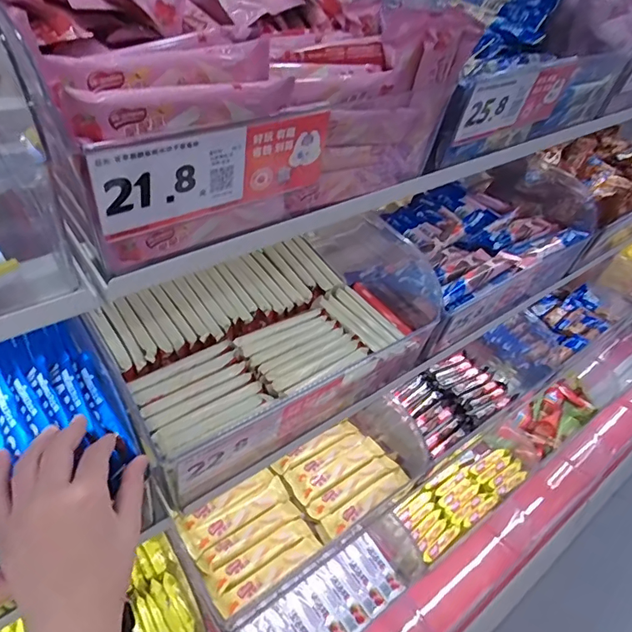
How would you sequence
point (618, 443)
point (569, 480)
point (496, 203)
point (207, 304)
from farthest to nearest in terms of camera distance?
point (618, 443), point (569, 480), point (496, 203), point (207, 304)

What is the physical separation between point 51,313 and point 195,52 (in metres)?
0.20

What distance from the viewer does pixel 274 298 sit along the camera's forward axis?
0.58 meters

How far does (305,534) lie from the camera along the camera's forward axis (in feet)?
2.15

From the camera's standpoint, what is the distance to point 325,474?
70.5 cm

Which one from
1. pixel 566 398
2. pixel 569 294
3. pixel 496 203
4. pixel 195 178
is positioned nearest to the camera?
pixel 195 178

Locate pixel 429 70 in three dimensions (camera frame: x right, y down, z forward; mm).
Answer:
(94, -204, 397)

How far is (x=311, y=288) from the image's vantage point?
601mm

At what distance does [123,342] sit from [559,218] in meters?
0.65

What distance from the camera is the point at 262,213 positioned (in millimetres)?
379

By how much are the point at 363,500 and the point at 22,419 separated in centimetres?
47.1

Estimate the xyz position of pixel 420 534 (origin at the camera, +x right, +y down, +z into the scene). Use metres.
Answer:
(0.191, 0.400, 0.877)

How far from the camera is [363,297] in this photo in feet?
1.98

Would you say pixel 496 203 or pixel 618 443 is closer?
pixel 496 203

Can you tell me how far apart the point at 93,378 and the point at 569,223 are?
68.2 centimetres

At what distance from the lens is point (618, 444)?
1540 millimetres

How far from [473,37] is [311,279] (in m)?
0.32

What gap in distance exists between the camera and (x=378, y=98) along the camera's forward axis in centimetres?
38.2

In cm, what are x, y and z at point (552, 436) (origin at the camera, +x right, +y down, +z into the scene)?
(53.7, 27.4, 108.9)

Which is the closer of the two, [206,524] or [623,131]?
[206,524]

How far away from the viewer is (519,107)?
19.66 inches

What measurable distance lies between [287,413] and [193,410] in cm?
9.0

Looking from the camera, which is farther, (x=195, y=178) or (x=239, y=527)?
(x=239, y=527)
